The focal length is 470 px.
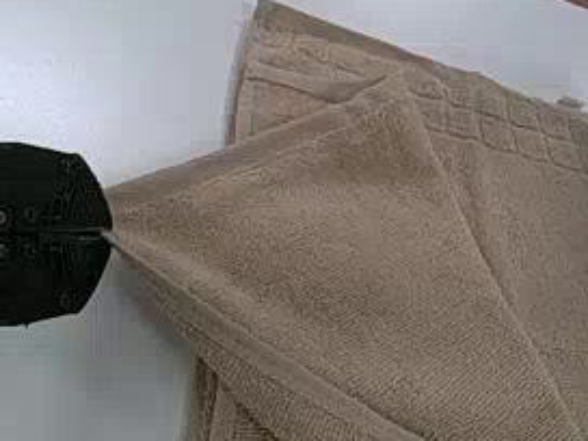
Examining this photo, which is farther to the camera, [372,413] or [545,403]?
[545,403]

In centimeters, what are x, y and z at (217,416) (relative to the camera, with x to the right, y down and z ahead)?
(-3.3, 8.5, 19.8)

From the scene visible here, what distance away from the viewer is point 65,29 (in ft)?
0.911

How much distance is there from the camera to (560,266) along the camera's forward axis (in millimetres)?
314

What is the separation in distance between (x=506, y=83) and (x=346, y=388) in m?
0.301

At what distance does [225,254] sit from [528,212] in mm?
215

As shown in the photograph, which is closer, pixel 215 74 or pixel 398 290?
pixel 398 290

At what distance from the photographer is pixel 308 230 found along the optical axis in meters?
0.253

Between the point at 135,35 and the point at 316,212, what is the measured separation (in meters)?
0.162

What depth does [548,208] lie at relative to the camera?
0.337 metres

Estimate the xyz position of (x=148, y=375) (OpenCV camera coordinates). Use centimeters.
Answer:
(-6.3, 6.7, 19.8)

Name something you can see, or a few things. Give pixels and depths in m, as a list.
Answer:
- towel (329, 258): 0.249 m

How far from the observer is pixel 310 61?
12.84 inches

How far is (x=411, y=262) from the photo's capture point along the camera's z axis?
0.893 feet

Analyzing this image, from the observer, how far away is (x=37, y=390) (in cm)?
18.1

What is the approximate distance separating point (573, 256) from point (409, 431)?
18.1 cm

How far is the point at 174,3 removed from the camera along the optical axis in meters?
0.318

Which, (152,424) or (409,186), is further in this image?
(409,186)
